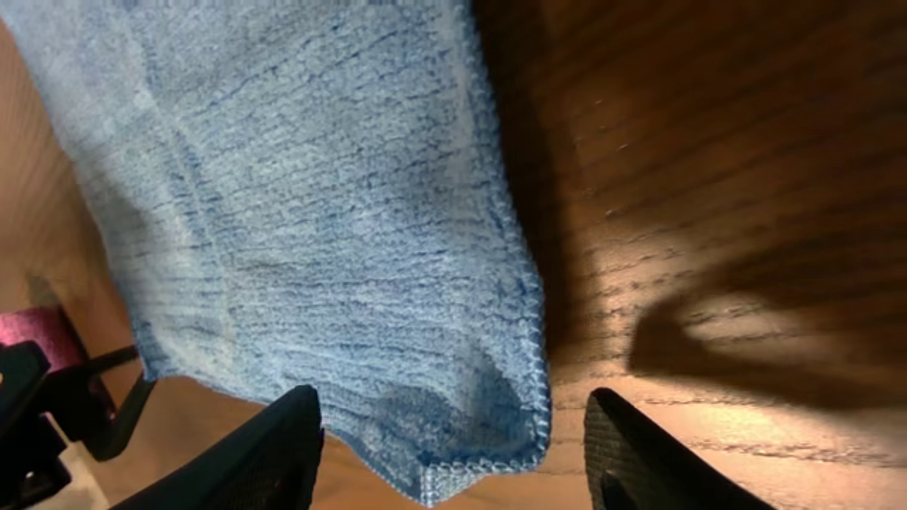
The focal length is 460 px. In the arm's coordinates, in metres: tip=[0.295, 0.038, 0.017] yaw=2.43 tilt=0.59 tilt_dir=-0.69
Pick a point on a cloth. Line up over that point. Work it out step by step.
Cloth: pixel (275, 132)
Going straight down, the gripper lands at: (498, 367)
Offset right in the image ≈ -0.083 m
Offset up in the image ≈ 0.046 m
Image right, in the arm's axes = (cos(yaw), sin(yaw)) = (cos(2.43), sin(2.43)) = (-0.757, 0.653)
Image up, in the arm's axes = (-sin(yaw), cos(yaw)) = (-0.653, -0.757)
Move = offset right × image right + offset up × image up = -0.083 × (-0.757, 0.653) + 0.046 × (-0.653, -0.757) = (0.033, -0.089) m
Target = tip + move = (0.295, 0.038) + (0.033, -0.089) = (0.328, -0.051) m
Length of the move = √(0.033² + (-0.089)²) = 0.095 m
Lined up before moving (within 0.02 m)? 0.095 ≥ 0.02, so no
